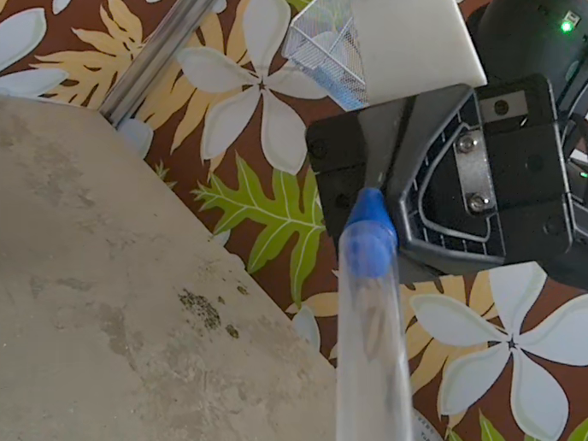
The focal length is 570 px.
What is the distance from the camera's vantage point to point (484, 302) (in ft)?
2.540

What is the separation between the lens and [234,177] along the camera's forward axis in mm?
906

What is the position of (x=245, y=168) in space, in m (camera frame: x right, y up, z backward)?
(-0.066, 0.076, -0.898)

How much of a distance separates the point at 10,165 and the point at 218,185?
0.330 m

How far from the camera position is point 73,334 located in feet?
1.700

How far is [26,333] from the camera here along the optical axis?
0.485 metres

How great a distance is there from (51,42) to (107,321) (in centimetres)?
38.3

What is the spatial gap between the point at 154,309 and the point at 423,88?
0.446m

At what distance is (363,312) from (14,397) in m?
0.383

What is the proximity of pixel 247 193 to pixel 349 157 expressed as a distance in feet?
2.223

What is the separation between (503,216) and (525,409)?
0.651 meters

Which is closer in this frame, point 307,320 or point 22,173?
point 22,173

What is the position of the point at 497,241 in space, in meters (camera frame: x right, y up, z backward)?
(0.076, -0.007, -0.204)

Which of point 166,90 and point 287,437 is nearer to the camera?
point 287,437

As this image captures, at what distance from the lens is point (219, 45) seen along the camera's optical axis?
899 millimetres

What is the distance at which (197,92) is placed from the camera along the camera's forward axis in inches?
36.18

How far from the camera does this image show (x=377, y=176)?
17.6cm

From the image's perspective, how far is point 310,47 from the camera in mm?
711

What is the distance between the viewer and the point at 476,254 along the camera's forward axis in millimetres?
198

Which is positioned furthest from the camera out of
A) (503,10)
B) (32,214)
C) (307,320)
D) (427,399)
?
(307,320)

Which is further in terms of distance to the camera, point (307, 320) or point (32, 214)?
point (307, 320)

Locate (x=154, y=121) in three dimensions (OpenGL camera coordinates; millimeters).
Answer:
(-212, 149, -951)

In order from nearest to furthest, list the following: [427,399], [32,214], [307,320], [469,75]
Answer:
[469,75] → [32,214] → [427,399] → [307,320]
